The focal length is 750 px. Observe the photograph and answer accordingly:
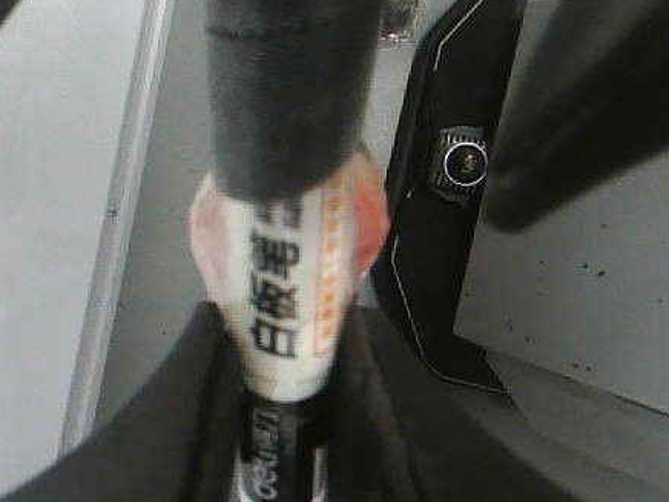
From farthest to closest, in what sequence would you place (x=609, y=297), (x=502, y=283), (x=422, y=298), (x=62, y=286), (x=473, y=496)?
1. (x=422, y=298)
2. (x=502, y=283)
3. (x=609, y=297)
4. (x=62, y=286)
5. (x=473, y=496)

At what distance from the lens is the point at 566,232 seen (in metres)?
0.718

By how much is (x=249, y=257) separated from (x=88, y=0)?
10.42 inches

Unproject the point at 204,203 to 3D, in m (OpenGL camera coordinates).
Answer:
(-0.017, 0.006, -0.099)

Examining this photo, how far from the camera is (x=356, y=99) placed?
0.277ft

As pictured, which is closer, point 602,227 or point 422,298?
point 602,227

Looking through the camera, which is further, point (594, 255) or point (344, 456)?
point (594, 255)

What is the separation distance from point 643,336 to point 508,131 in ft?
1.815

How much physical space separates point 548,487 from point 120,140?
31.6 centimetres

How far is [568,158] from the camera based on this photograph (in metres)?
0.098

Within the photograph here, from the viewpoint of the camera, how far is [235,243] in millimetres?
97

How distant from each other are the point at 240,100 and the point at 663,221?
0.585 metres

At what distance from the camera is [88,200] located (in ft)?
1.141

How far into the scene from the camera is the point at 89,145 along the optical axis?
34.0 cm

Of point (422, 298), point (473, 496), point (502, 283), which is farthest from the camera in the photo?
point (422, 298)

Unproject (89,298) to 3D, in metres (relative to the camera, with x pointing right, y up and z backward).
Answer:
(-0.120, -0.023, -0.365)

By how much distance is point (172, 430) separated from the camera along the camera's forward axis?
0.269 ft

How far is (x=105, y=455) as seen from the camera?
0.077 metres

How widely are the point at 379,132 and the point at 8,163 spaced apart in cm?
84.9

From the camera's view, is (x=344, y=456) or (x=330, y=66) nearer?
(x=330, y=66)

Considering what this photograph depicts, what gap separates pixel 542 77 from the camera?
0.094 metres

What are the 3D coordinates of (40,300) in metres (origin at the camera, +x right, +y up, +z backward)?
(-0.133, -0.022, -0.339)

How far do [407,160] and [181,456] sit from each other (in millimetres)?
925
